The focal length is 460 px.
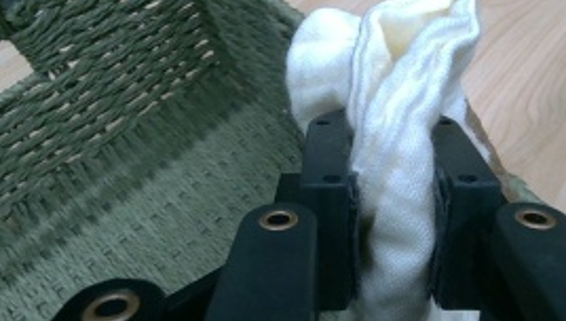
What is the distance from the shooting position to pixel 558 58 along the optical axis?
0.292 m

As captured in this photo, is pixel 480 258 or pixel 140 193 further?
pixel 140 193

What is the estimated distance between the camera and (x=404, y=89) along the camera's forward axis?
0.310 ft

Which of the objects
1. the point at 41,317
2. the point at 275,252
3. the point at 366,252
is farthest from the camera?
the point at 41,317

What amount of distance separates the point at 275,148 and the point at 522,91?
166 millimetres

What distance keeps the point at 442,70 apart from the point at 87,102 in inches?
8.63

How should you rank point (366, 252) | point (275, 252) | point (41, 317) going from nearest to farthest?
1. point (275, 252)
2. point (366, 252)
3. point (41, 317)

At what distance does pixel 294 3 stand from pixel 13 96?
19.2 centimetres

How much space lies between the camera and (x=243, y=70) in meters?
0.277

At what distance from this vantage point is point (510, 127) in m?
0.272

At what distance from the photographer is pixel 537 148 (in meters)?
0.263

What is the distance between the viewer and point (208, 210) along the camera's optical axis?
269 mm

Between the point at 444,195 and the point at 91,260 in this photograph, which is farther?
the point at 91,260

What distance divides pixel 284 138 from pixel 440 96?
0.623 ft

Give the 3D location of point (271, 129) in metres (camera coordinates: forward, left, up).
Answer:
(0.287, 0.006, 0.019)

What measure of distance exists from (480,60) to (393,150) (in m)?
0.246

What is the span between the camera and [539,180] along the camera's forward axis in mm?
254

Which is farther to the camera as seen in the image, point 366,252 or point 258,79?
point 258,79

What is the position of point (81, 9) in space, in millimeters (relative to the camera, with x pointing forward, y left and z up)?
(227, 93, 71)

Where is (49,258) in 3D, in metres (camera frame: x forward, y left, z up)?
(0.267, 0.125, -0.053)

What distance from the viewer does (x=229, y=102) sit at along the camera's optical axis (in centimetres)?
30.0

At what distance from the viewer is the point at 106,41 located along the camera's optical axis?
24.7 cm

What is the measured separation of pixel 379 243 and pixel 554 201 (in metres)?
0.209
